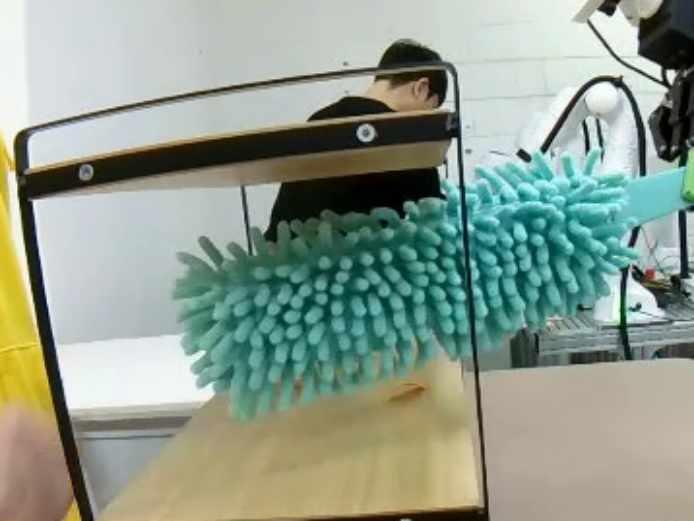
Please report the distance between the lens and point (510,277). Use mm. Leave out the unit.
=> 375
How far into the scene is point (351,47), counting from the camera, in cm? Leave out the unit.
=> 356.9
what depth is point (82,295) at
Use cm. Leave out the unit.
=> 211.3
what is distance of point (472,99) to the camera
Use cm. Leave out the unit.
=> 353.6
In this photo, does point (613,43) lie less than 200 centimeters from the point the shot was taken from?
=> no
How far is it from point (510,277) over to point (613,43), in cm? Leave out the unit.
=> 354.9
